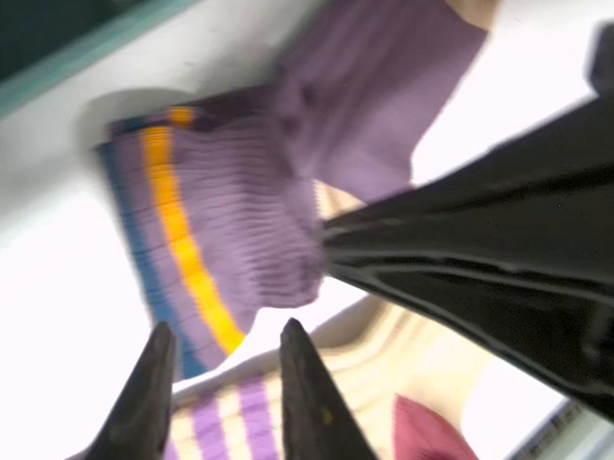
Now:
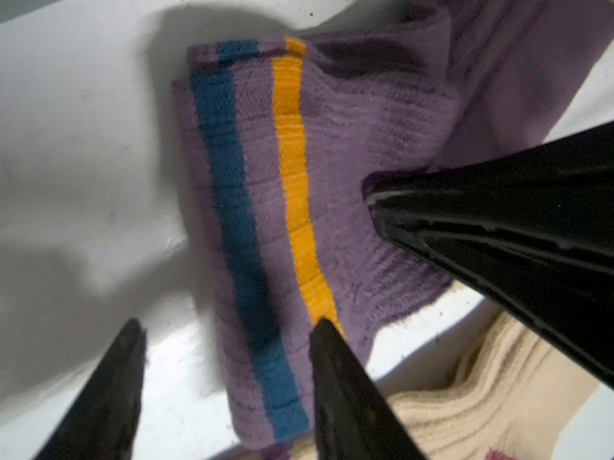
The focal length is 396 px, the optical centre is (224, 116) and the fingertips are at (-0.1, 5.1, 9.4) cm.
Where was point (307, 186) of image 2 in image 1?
[183, 210]
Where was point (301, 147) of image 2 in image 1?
[173, 184]
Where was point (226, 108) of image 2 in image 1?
[125, 162]
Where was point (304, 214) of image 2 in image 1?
[183, 228]
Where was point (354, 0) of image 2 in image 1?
[237, 65]
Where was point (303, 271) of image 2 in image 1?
[185, 268]
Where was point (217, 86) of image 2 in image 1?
[115, 149]
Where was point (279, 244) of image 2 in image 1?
[163, 250]
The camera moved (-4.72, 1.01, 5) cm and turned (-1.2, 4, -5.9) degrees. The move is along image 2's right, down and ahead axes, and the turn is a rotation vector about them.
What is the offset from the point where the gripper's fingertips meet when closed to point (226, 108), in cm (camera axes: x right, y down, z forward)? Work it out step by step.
Match in image 1: (125, 162)
Lens distortion: small
Corrected for the turn = (125, 162) rotated by (1.2, -4, 5.9) degrees = (91, 142)
Parallax in x = 91 − 226 = -135 px
Pixels from centre = 91 − 224 = -133 px
Depth = (focal length × move right − pixels from centre × move ahead) ÷ parallax = (396 × (-4.72) − (-133) × 5) ÷ (-135) = (-1869.12 − (-665)) ÷ (-135) = -1204.12 ÷ (-135) = 8.9 cm
Right of the camera = (x − centre x) × depth ÷ focal length = (226 − 224) × 8.9 ÷ 396 = 0.0 cm
Down from the camera = (y − centre y) × depth ÷ focal length = (108 − 116) × 8.9 ÷ 396 = -0.2 cm
Offset = (right, down, depth) − fingertips = (0.0, -0.2, 8.9) − (-0.1, 5.1, 9.4) = (0.1, -5.3, -0.5) cm
Between the fingers? no
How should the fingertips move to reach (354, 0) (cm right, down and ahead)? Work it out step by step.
Match in image 1: (237, 65)
Lens distortion: small
Corrected for the turn = (237, 65) rotated by (1.2, -4, 5.9) degrees = (215, 57)
Parallax in x = 215 − 354 = -139 px
Pixels from centre = 215 − 224 = -9 px
Depth = (focal length × move right − pixels from centre × move ahead) ÷ parallax = (396 × (-4.72) − (-9) × 5) ÷ (-139) = (-1869.12 − (-45)) ÷ (-139) = -1824.12 ÷ (-139) = 13.1 cm
Right of the camera ≈ 4.3 cm
Down from the camera ≈ -3.6 cm
Offset = (right, down, depth) − fingertips = (4.3, -3.6, 13.1) − (-0.1, 5.1, 9.4) = (4.4, -8.7, 3.7) cm
Between the fingers? no
